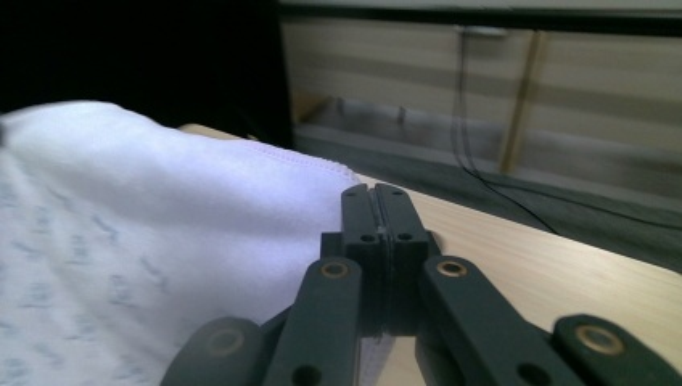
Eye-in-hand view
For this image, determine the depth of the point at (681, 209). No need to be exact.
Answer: ~1.3 m.
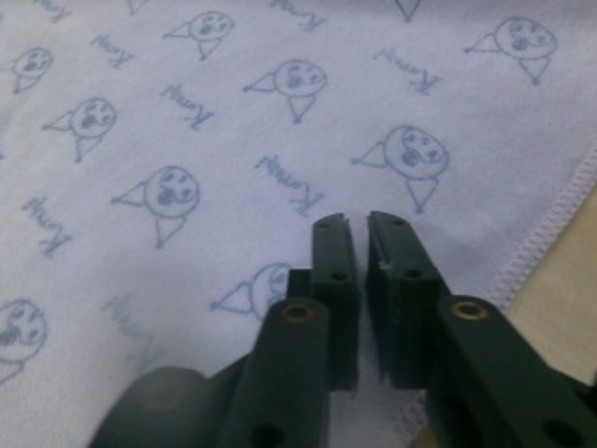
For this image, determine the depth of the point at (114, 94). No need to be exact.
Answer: ~0.2 m.
